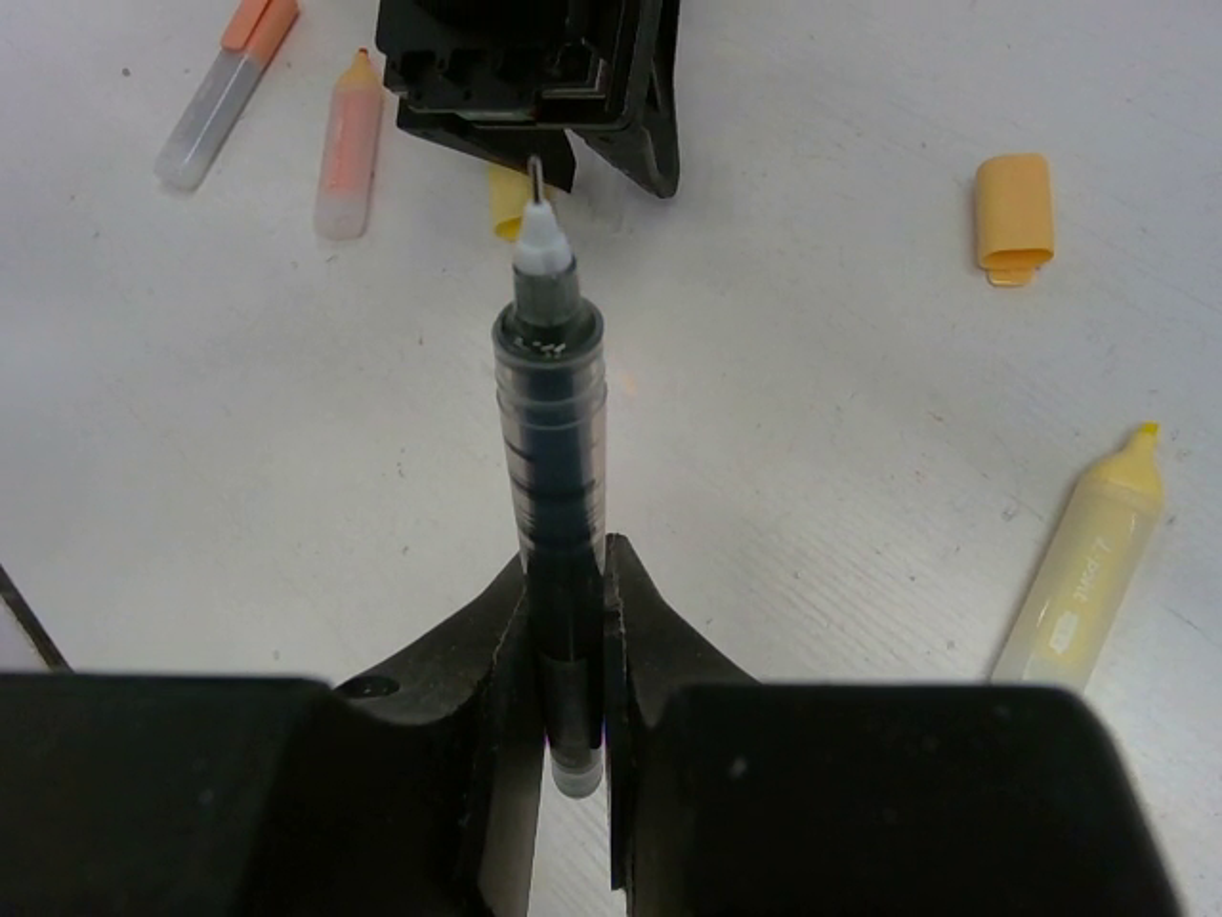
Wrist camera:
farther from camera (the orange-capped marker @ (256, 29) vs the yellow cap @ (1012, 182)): orange-capped marker
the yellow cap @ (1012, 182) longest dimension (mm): 46
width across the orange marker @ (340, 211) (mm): 24
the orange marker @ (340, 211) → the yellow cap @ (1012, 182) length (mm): 274
